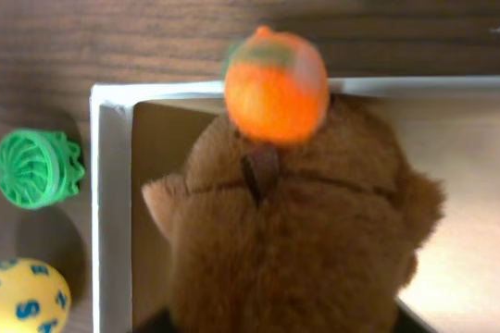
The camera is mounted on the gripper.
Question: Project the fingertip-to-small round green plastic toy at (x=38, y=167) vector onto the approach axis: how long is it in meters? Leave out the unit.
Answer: 0.096

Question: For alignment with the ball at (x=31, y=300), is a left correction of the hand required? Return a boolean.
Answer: true

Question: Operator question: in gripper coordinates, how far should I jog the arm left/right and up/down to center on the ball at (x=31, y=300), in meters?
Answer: left: 0.154; down: 0.078

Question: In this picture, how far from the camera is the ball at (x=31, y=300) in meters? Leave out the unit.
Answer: 0.180

